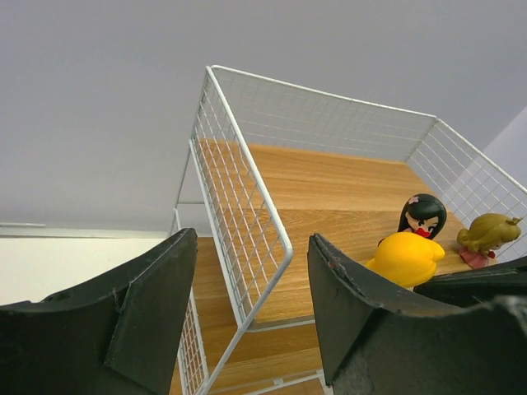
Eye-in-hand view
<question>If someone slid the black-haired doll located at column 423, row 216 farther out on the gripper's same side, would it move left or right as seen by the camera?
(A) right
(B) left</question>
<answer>(A)</answer>
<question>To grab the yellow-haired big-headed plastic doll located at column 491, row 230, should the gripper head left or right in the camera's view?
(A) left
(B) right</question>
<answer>(B)</answer>
